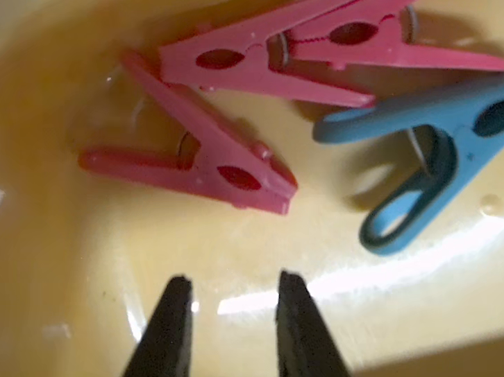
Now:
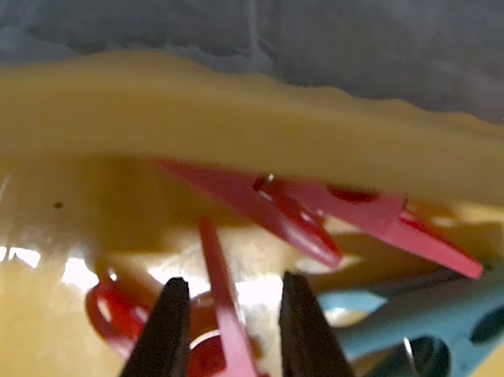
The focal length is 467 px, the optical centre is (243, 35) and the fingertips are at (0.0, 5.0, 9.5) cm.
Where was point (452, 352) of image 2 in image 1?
[457, 144]
